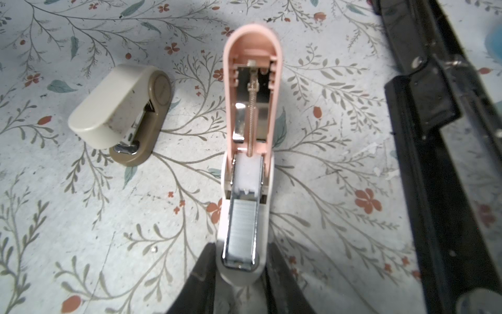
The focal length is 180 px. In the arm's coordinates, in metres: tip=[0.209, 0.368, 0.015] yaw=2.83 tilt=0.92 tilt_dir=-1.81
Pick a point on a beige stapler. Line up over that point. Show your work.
Beige stapler: at (108, 108)
Going straight down, the gripper lands at: (239, 253)
Error right in the picture ≈ -0.069 m
Error up in the picture ≈ 0.066 m
Picture right, in the arm's axes = (cos(yaw), sin(yaw)) = (cos(2.83), sin(2.83)) = (-0.952, 0.307)
Picture up, in the arm's axes = (-sin(yaw), cos(yaw)) = (-0.307, -0.952)
Move = error right · picture right + error up · picture up = -0.069 · (-0.952, 0.307) + 0.066 · (-0.307, -0.952) = (0.045, -0.084) m
Goal = tip + move = (0.209, 0.368) + (0.045, -0.084) = (0.254, 0.284) m
Length of the move = √(0.045² + (-0.084)²) = 0.095 m
Already lined up (within 0.02 m)? 0.095 ≥ 0.02, so no
